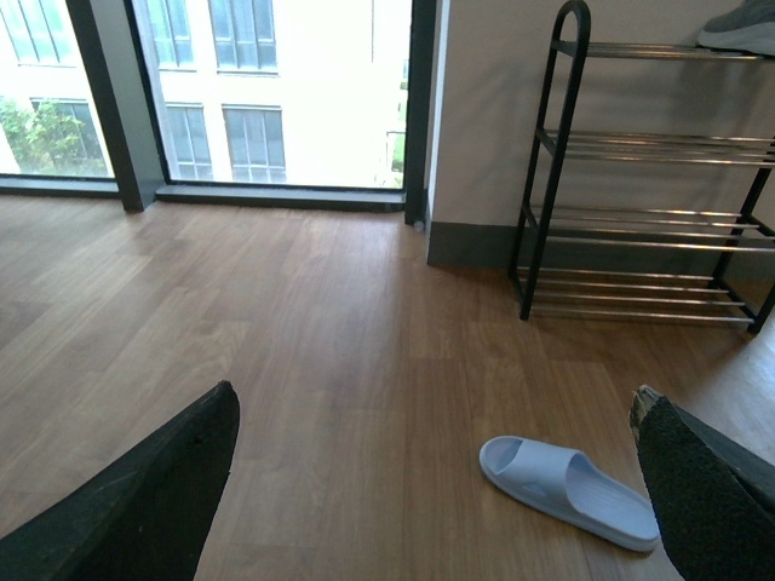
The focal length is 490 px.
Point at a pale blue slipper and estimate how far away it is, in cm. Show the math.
Position in the image: (547, 477)
Edges: (560, 518), (586, 457)
Span in the image = sqrt((586 - 560)^2 + (518 - 457)^2) = 66 px
Actual span: about 9.1 cm
Distance from the camera = focal length * actual span / span in the image = 490 * 9.1 / 66 = 67.6 cm
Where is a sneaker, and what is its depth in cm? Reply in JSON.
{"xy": [744, 29], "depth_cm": 82.8}
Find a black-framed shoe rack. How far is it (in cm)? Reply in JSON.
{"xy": [719, 235], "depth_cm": 112.6}
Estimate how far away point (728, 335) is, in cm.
96.9
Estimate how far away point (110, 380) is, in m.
0.846
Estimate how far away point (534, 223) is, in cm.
102.9
